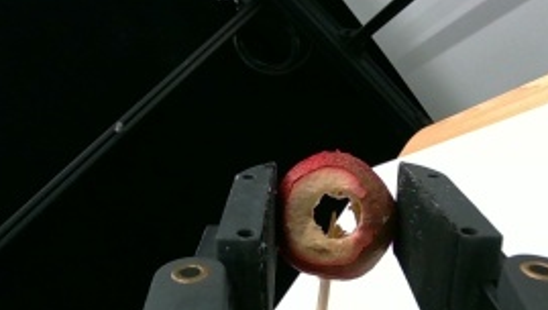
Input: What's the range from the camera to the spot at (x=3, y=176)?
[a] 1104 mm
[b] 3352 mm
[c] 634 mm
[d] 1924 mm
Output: [a] 1104 mm
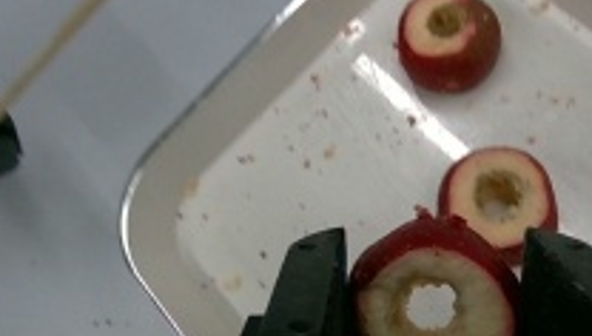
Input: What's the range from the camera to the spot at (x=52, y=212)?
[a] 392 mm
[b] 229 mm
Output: [b] 229 mm
